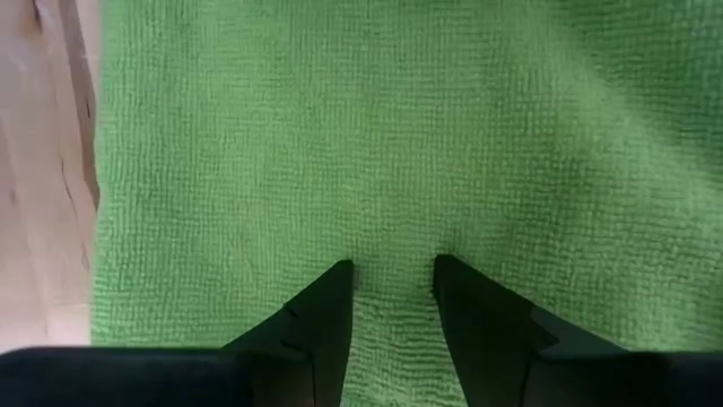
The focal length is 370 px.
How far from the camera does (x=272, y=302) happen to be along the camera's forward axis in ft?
0.38

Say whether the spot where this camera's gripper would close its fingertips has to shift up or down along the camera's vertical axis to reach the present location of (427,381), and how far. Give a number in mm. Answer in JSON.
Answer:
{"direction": "down", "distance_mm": 32}

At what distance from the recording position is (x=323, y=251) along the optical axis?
113 mm

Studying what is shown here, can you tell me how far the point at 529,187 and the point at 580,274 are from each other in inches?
1.11

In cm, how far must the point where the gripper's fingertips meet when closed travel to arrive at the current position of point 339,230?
2.2

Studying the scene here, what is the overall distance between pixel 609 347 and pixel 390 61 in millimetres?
89

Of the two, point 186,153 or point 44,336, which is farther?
point 44,336

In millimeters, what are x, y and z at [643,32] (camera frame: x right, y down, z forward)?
(76, -48, 98)

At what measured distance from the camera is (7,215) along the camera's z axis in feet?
0.45

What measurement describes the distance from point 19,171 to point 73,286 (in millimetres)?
47

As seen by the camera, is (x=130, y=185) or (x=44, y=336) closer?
(x=130, y=185)

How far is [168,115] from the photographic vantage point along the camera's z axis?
11.7 cm

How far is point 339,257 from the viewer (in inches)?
4.41

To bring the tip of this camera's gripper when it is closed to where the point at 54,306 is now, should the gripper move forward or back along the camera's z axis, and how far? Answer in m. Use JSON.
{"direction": "forward", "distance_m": 0.027}

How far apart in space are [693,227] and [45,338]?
0.22 metres

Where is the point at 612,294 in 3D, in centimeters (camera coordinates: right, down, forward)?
(7.0, 2.4, 10.2)

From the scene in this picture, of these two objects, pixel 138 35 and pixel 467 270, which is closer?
pixel 467 270

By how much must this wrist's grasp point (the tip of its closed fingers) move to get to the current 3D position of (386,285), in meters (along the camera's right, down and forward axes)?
(-0.003, 0.004, 0.001)

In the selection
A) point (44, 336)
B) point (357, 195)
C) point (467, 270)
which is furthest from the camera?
point (44, 336)

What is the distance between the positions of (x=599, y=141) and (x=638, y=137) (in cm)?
1.1

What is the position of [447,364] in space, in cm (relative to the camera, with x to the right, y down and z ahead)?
(2.5, 4.6, 10.7)

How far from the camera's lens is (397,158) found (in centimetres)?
10.9

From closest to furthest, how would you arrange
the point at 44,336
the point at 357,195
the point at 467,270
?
the point at 467,270, the point at 357,195, the point at 44,336

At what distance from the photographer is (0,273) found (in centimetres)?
14.1

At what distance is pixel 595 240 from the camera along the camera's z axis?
0.10 meters

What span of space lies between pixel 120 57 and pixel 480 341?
13.5 cm

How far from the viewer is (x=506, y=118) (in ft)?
0.34
